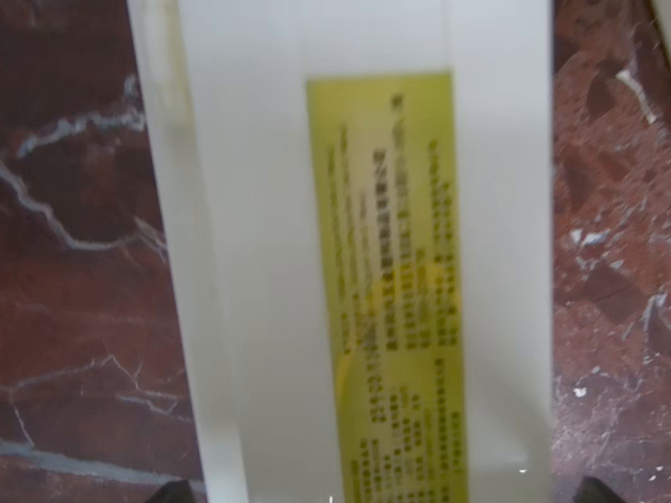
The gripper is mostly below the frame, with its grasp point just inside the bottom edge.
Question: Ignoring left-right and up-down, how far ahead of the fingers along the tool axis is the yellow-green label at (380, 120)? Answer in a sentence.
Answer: The gripper's remaining advance to be level with the yellow-green label at (380, 120) is 2.3cm.

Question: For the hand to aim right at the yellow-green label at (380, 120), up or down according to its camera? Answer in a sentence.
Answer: Per the wrist feed, pointing the jaws at the yellow-green label at (380, 120) needs a move up.

